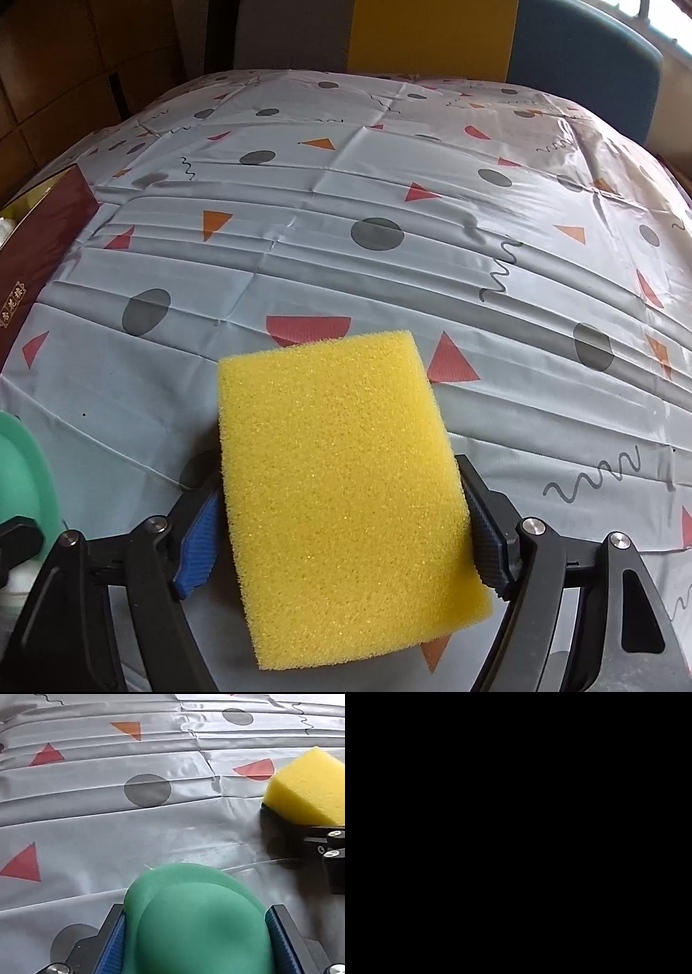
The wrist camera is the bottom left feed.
**Question:** Which one's further back, the point at x=176, y=972 or the point at x=91, y=737? Use a full sentence.
**Answer:** Comparing the point at x=91, y=737 and the point at x=176, y=972, the more distant object is the point at x=91, y=737.

**Question:** Can you estimate how far the green silicone brush at x=197, y=948 is from the point at x=176, y=972? Use a full sentence.
**Answer:** The point at x=176, y=972 and the green silicone brush at x=197, y=948 are 0.4 inches apart.

**Question:** Which sits in front relative to the camera, the point at x=127, y=776 or the point at x=149, y=900? Use a full sentence.
**Answer:** Between the point at x=127, y=776 and the point at x=149, y=900, the one more in the foreground is the point at x=149, y=900.

**Question:** The point at x=76, y=806 further away than the point at x=293, y=935? Answer yes or no.
**Answer:** yes

